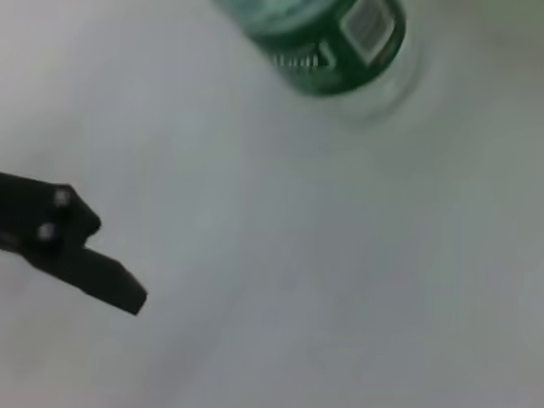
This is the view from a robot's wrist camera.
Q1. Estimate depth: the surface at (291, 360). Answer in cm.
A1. Around 34.1 cm

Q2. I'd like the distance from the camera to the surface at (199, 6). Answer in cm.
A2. Around 44.2 cm

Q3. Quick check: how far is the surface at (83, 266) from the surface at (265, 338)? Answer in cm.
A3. Around 11.4 cm

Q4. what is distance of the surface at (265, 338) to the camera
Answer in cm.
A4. Around 35.1 cm

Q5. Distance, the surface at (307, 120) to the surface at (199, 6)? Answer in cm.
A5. Around 10.0 cm

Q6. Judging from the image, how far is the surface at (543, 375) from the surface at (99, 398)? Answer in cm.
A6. Around 18.4 cm

